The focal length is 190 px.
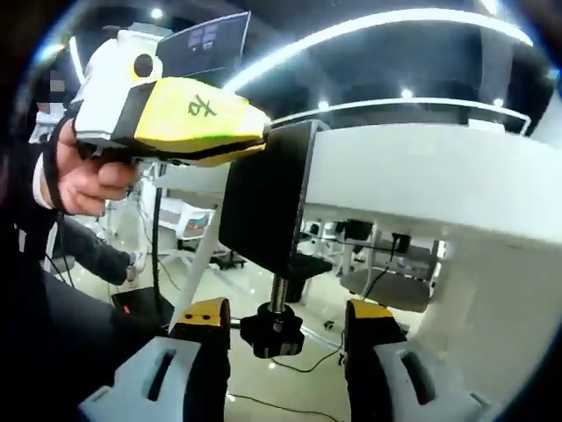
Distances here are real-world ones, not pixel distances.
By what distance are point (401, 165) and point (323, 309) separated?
1.470m

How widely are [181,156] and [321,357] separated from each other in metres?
1.022

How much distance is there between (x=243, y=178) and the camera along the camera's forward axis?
0.076 meters

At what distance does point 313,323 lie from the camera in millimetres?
1050

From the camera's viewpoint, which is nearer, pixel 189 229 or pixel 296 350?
pixel 296 350

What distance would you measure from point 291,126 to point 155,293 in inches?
43.63

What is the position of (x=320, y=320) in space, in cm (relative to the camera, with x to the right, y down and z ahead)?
(21.2, 74.6, 110.2)

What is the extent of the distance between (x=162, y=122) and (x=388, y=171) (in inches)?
2.74

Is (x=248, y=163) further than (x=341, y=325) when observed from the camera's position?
No

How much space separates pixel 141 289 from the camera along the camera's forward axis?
804 millimetres

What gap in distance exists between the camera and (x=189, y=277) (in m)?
0.604

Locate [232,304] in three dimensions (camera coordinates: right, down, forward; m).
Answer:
(-0.401, 0.647, 1.130)

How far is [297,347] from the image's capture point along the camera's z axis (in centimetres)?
8.3

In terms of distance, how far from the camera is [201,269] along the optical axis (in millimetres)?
612

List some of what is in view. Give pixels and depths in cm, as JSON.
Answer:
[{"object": "white desk", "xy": [421, 176], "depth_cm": 3.5}, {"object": "black knob", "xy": [272, 332], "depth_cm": 8.4}, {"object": "black clamp fixture", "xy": [264, 194], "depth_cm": 6.6}]

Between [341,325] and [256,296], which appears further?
[256,296]

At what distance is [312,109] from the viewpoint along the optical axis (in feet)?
10.991

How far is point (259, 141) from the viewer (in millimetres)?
65
